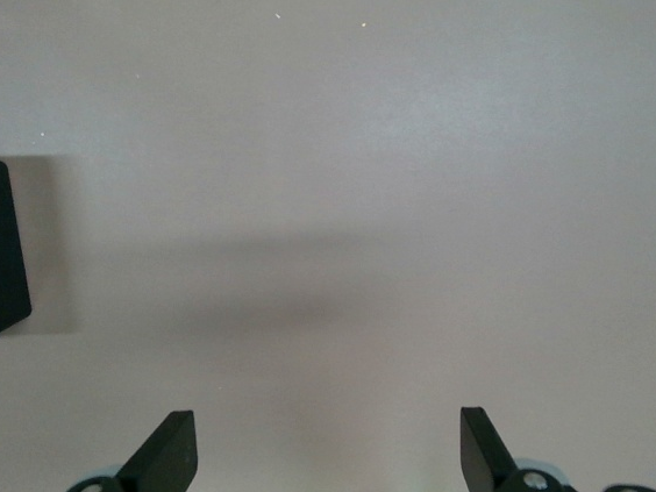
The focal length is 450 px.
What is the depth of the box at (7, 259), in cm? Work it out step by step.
Real size ≈ 21.9 cm
Opposite edges: (7, 166), (7, 328)
Apparent size = 328 - 166 = 162 px
Distance from the camera = focal length × real size / apparent size = 450 × 21.9 / 162 = 60.8 cm
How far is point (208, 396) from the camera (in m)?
0.671
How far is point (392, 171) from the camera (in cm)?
59.4
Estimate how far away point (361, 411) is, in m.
0.665
